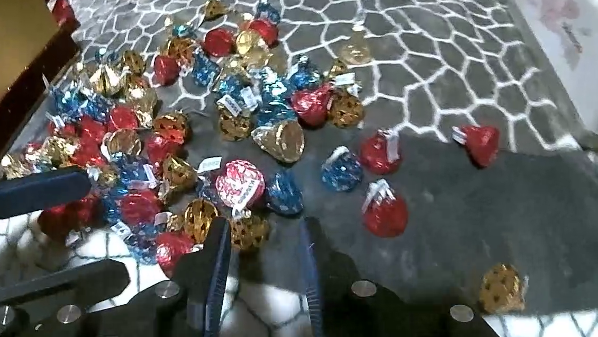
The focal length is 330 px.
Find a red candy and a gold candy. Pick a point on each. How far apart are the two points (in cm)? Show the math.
Red candy: pixel (309, 104), depth ≈ 17.4 cm
Gold candy: pixel (503, 288), depth ≈ 9.8 cm
Gap in the image plane ≈ 11.0 cm
Depth gap = 17.4 - 9.8 = 7.6 cm
Total distance = √(gap in the image plane² + depth gap²) = √(11.0² + 7.6²) = 13.4 cm
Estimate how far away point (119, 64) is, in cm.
23.5
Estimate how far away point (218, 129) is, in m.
0.194
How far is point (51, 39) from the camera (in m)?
0.256
